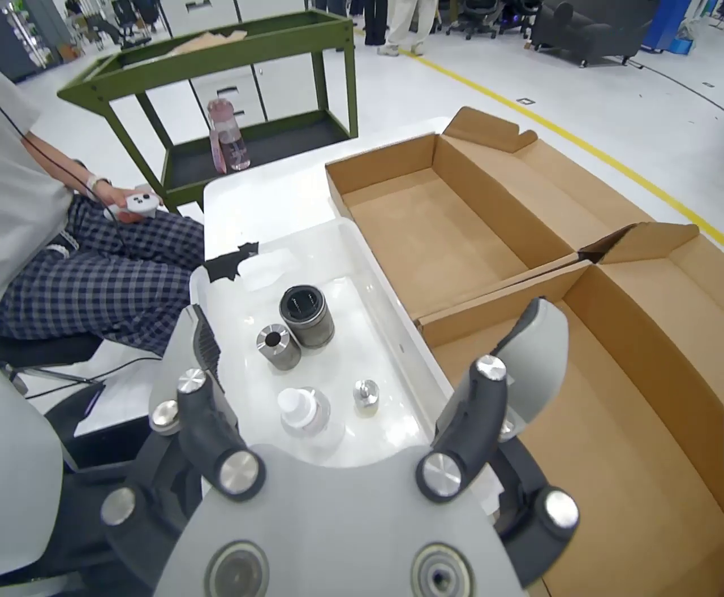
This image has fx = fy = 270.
Which side of the knob located at x=365, y=396, left or right from the camera's view, can a gripper come in from sideways with no risk of bumping the green cart located at x=226, y=56?
Options: right | left

right

In the camera image, which one lacks the other on its right side: the green cart located at x=226, y=56 or the knob located at x=365, y=396?
Options: the knob | the green cart

the knob

Viewed upside down, would the green cart located at x=226, y=56 look higher in the photo than the cylinder located at x=276, y=345?
Options: yes | no

no

A shout from the camera bounces off each object. Which of the sleeve located at x=305, y=316 or the green cart located at x=226, y=56 sends its echo back quicker?
Options: the sleeve | the green cart

the sleeve

